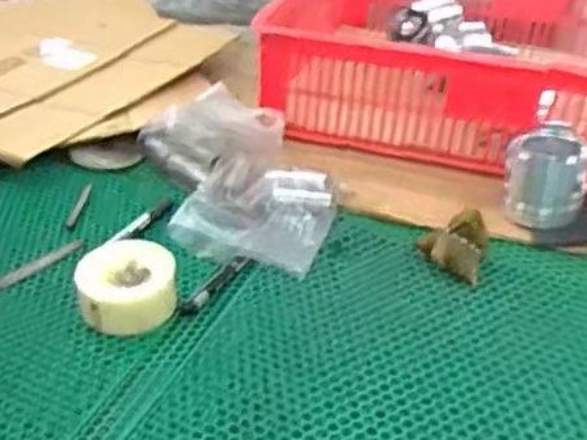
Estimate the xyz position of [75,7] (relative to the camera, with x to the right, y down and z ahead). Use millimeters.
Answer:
(-435, -427, 1479)

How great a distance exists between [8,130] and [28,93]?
89mm

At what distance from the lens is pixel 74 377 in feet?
2.152

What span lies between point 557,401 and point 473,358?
0.078m

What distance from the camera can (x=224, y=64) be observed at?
1.196 metres

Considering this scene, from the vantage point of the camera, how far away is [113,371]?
2.181ft

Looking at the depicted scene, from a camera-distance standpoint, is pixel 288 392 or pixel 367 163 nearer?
pixel 288 392

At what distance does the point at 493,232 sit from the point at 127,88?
667 mm

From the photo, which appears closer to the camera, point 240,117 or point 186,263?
point 186,263

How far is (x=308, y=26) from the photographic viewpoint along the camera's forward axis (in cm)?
112.7

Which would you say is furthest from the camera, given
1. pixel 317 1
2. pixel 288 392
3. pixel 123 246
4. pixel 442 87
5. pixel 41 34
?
pixel 41 34

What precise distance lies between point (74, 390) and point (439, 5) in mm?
829

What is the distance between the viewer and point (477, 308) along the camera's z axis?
756 mm

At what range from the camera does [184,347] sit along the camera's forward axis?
0.690 m

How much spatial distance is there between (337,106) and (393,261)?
259 millimetres

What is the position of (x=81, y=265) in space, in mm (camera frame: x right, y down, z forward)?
(-210, 45, 728)

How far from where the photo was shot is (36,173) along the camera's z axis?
36.20 inches

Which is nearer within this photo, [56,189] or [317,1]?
[56,189]

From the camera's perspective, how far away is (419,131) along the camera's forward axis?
969 millimetres

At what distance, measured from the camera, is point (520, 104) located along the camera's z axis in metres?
0.912

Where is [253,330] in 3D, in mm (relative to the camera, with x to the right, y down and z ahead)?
(-38, 105, 709)

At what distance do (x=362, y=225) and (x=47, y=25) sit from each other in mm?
917

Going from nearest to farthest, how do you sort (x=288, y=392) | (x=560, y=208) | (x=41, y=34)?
1. (x=288, y=392)
2. (x=560, y=208)
3. (x=41, y=34)
